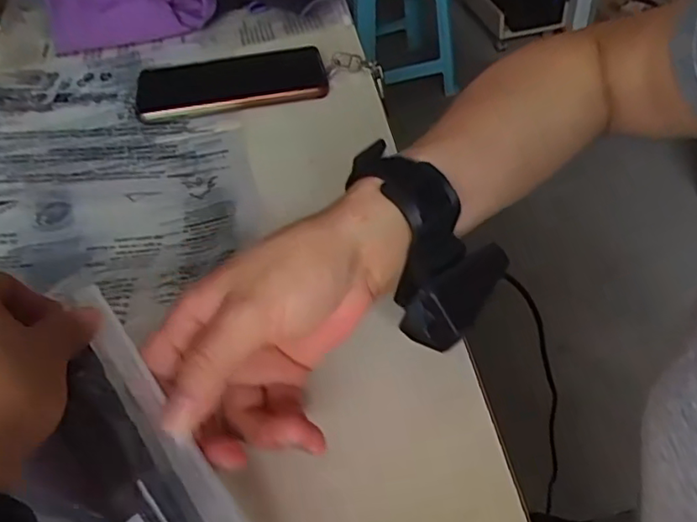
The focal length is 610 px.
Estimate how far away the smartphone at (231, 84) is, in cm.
53.5
